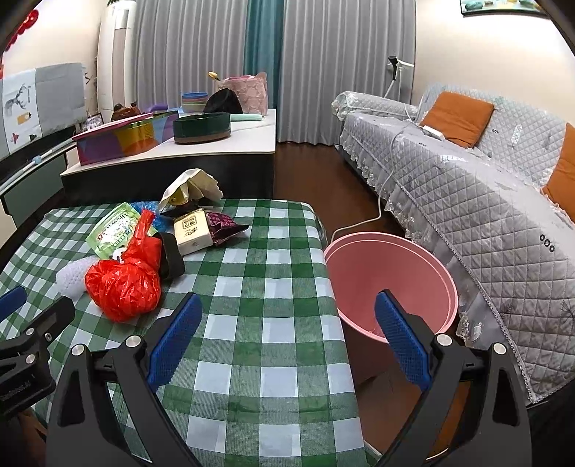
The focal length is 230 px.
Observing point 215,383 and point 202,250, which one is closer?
point 215,383

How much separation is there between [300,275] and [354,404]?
0.17 m

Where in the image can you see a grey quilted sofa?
[490,198]

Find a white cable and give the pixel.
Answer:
(380, 211)

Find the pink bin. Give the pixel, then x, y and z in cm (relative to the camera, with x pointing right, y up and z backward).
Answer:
(391,279), at (22.6, -10.0, -44.7)

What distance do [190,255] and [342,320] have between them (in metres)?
0.23

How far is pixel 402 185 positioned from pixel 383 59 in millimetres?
1829

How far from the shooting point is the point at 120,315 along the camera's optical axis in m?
0.18

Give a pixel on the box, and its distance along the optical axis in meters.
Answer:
[192,231], 0.299 meters

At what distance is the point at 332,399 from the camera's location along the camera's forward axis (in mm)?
154

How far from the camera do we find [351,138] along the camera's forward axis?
4.588ft

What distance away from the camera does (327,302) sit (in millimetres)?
246

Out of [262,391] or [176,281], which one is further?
[176,281]

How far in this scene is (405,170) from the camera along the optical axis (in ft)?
2.57

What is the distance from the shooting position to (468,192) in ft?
1.50

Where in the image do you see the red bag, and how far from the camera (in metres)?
(123, 283), 0.181 metres

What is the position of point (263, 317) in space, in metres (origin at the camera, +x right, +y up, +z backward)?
(-0.026, -0.089, -0.228)

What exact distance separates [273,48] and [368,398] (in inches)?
93.48

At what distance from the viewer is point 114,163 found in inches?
14.52

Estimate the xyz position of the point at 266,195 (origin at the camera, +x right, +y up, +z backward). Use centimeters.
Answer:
(-4.1, 7.5, -44.3)

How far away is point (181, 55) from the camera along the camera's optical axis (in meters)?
1.50

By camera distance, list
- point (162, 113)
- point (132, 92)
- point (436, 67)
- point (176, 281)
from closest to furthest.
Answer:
point (176, 281) → point (162, 113) → point (436, 67) → point (132, 92)
